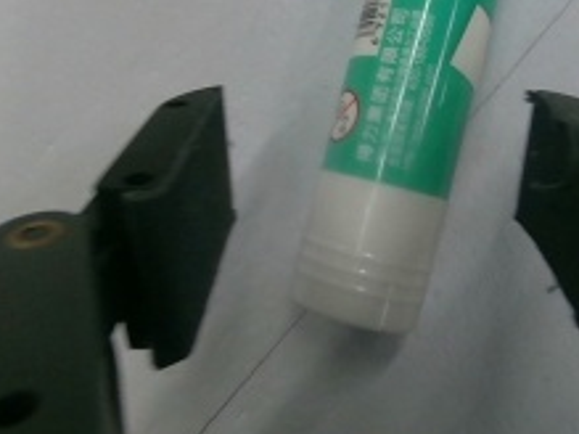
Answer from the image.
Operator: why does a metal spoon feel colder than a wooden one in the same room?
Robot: Metal conducts heat away from your hand faster than wood does.
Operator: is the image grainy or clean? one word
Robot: Grainy
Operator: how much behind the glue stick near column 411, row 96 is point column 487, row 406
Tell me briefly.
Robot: Depth difference is 2.1 centimeters.
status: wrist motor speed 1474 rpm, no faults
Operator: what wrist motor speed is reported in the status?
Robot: 1474 rpm
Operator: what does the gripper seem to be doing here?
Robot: lining up to grasp an object
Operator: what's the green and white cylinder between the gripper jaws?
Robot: a glue stick
